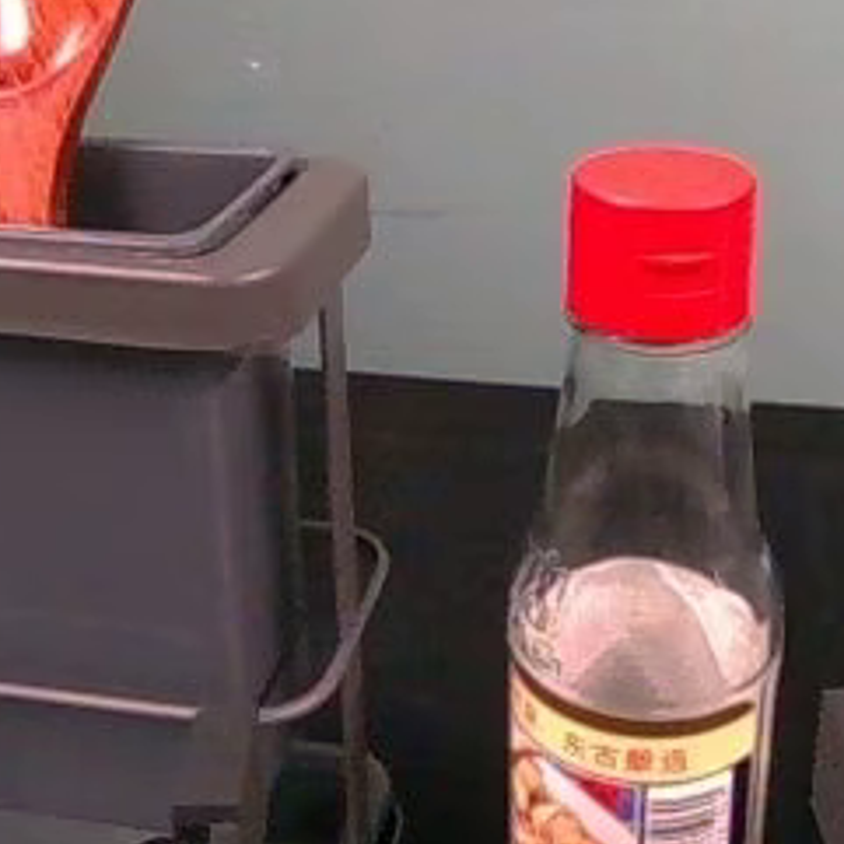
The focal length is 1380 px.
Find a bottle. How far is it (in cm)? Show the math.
Position in the image: (642, 744)
Edges: (513, 595), (779, 595)
Size in pixels = 779 - 513 = 266 px
Actual size: about 4.4 cm
Depth = focal length * actual size / size in pixels = 1380 * 4.4 / 266 = 22.8 cm
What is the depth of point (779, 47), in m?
0.757
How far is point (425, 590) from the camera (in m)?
0.401
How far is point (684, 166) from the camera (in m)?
0.211
